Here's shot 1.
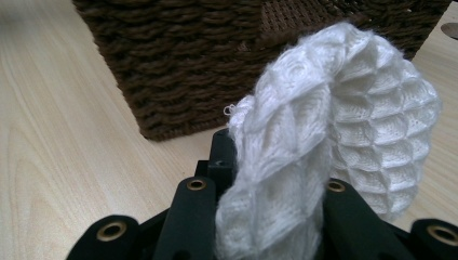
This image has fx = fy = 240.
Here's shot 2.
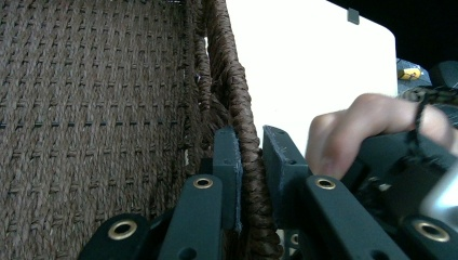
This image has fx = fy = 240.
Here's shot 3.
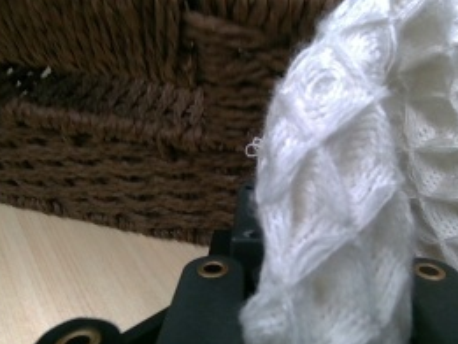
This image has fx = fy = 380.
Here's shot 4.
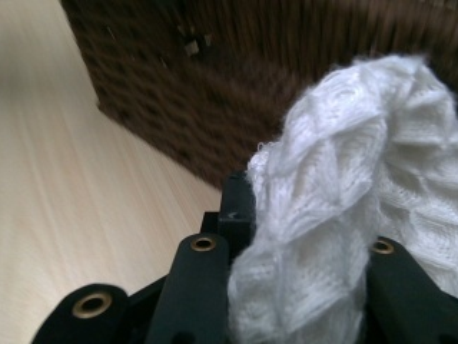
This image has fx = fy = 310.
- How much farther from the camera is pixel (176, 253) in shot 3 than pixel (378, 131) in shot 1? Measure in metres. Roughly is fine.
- 0.10 meters
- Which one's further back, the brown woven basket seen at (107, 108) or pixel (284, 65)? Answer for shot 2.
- pixel (284, 65)
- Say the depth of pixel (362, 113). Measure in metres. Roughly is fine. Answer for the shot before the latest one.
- 0.06 meters
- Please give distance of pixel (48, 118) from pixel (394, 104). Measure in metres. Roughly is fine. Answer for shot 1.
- 0.25 meters
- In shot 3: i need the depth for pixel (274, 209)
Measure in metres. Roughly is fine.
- 0.06 meters
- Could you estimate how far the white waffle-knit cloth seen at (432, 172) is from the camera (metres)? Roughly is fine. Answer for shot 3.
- 0.09 meters
